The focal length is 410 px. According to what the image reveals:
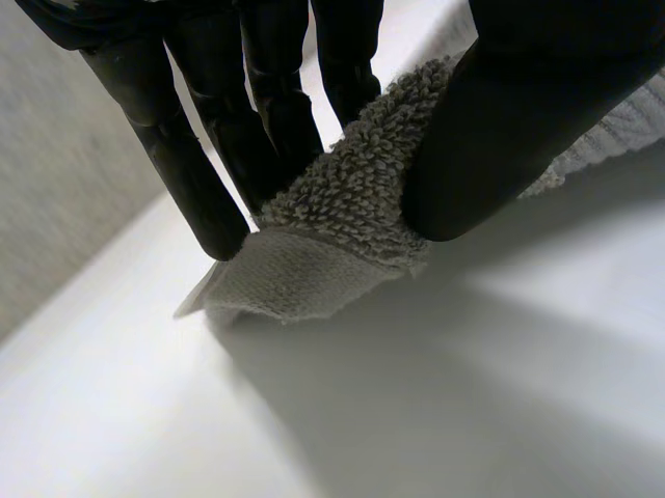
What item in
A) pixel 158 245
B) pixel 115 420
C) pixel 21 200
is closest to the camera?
pixel 115 420

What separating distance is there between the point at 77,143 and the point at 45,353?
0.858ft

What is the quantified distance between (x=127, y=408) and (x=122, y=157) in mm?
397

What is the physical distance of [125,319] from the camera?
0.309 metres

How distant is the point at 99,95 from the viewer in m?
0.494

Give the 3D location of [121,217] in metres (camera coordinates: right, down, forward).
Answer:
(-0.278, -0.046, 0.532)

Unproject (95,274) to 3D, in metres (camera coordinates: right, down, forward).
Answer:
(-0.270, 0.025, 0.459)

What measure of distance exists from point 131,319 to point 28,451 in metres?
0.098

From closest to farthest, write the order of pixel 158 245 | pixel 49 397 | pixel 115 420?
pixel 115 420
pixel 49 397
pixel 158 245

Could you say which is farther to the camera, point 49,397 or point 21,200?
point 21,200

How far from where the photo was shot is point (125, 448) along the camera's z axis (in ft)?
0.650

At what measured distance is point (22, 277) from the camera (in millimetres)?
484

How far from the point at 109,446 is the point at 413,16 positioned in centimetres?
48.1

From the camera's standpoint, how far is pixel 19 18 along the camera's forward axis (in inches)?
17.31

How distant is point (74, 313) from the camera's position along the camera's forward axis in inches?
15.50

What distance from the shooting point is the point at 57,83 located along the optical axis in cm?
46.8

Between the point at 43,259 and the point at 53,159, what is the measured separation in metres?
0.122

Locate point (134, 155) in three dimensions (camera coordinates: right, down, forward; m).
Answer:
(-0.259, -0.127, 0.527)

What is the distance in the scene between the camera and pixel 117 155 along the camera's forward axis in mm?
517

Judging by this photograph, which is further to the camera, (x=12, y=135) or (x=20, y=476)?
(x=12, y=135)

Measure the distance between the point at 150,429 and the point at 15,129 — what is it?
43.6 centimetres

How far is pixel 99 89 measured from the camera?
1.613 feet

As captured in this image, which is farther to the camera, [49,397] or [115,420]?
[49,397]
